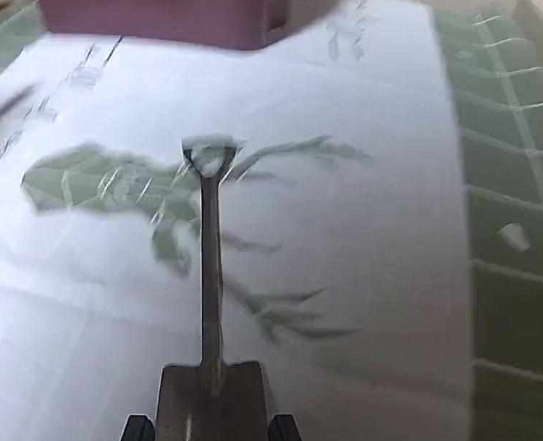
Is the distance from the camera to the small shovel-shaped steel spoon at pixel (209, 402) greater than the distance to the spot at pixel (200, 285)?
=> No
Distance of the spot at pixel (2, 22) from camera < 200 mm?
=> No
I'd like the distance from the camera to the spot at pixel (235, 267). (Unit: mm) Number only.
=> 163
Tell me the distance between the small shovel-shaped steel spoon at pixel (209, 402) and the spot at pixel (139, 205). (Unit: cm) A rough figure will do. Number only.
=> 9
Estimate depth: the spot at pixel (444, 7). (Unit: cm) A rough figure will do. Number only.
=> 37
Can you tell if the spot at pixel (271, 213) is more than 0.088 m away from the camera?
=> Yes
